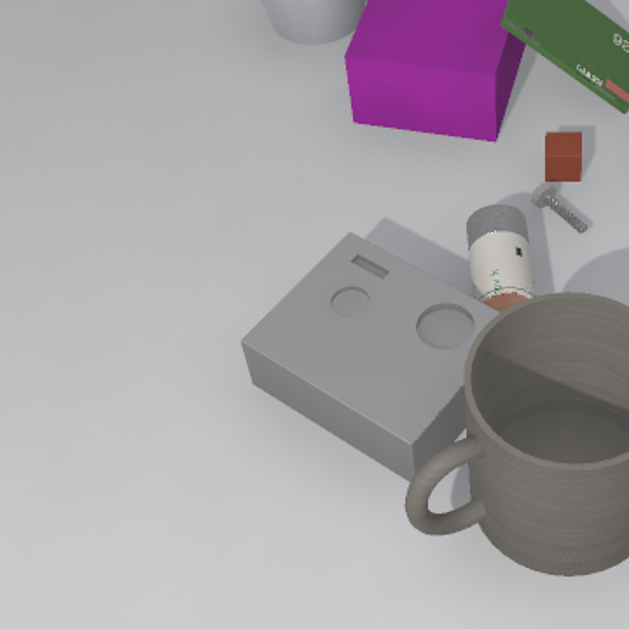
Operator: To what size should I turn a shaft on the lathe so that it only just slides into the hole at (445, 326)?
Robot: 2.9 cm
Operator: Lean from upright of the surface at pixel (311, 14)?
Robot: 10 deg
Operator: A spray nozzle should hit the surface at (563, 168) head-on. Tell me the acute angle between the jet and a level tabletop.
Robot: 0 deg
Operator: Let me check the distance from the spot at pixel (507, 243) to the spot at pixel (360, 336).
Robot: 9.7 cm
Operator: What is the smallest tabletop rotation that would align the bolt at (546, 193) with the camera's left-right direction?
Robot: 55 deg
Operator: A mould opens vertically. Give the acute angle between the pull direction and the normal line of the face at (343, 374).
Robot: 0 deg
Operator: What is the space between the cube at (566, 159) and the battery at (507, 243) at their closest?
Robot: 4.7 cm
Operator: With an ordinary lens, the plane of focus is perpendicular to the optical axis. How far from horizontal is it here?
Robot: 39 deg
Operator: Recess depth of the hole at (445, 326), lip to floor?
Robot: 0.5 cm
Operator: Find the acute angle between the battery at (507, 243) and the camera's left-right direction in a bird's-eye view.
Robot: 90 deg
